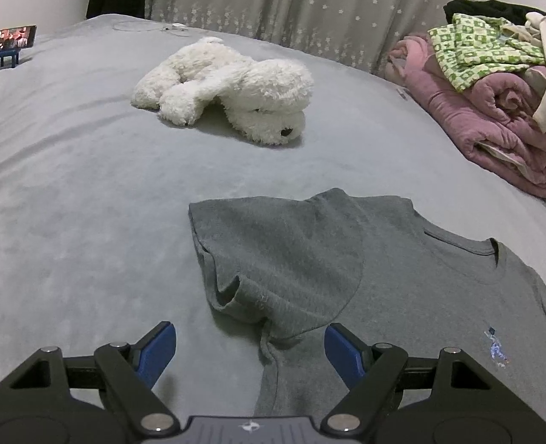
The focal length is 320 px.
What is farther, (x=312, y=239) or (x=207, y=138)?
(x=207, y=138)

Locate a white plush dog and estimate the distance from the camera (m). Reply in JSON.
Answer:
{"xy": [230, 85], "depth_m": 0.385}

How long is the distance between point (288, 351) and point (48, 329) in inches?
6.55

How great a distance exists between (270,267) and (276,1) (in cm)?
222.6

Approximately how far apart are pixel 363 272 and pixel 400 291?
43mm

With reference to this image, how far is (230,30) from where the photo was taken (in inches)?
78.15

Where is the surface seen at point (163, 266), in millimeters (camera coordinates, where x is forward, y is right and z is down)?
(232, -84, 34)

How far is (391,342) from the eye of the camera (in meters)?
0.232

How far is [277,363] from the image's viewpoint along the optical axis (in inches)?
7.71

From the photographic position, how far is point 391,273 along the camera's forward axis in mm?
293

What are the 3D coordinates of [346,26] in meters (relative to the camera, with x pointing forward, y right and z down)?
(1.921, 0.550, -1.415)

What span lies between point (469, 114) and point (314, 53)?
1.628 metres

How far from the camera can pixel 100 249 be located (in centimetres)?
22.6

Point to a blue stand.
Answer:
(7, 53)

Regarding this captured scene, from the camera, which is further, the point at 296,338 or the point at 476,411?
the point at 296,338

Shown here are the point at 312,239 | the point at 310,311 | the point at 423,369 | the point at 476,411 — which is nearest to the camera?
the point at 476,411

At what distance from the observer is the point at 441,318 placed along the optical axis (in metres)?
0.268

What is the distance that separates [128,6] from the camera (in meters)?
1.739

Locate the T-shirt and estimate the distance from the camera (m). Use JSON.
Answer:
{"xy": [396, 283], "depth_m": 0.285}

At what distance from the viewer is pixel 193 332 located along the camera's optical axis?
0.198 metres
